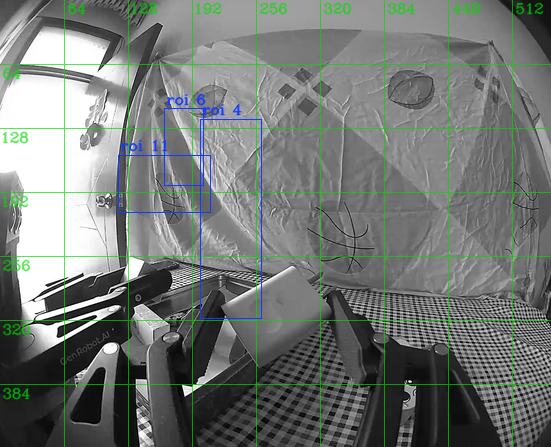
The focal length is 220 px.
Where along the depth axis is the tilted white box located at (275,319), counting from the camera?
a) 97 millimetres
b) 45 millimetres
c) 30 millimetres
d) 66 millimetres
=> a
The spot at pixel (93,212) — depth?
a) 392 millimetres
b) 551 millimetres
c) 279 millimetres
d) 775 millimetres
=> d
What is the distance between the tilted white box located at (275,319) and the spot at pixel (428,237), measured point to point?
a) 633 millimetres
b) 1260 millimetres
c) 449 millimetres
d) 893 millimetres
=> c
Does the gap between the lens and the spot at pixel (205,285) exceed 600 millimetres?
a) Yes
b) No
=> b
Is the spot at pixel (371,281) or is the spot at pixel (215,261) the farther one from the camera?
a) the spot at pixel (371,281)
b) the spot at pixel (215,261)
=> b
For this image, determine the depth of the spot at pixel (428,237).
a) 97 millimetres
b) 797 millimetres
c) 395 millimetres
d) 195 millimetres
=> c
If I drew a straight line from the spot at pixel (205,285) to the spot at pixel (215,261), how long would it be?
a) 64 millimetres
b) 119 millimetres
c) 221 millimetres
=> c
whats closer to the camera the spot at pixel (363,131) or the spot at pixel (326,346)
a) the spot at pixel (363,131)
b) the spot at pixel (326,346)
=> b
